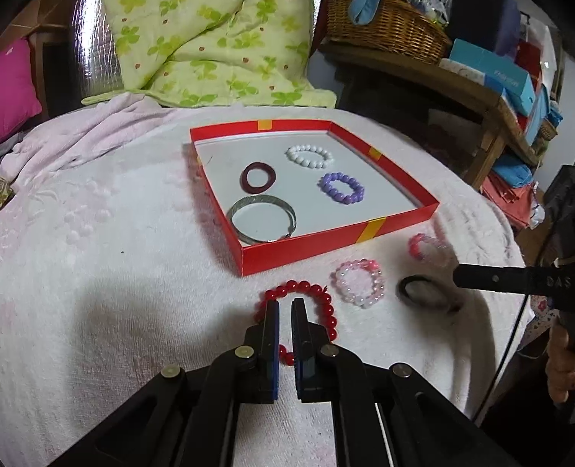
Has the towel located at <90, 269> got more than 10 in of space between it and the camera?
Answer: no
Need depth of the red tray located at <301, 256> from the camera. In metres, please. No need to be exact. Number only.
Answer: 0.19
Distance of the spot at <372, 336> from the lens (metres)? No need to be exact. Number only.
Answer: 0.16
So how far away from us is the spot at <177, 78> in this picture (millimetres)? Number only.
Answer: 593
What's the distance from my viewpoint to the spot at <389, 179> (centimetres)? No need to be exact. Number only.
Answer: 33
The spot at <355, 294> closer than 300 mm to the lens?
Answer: yes
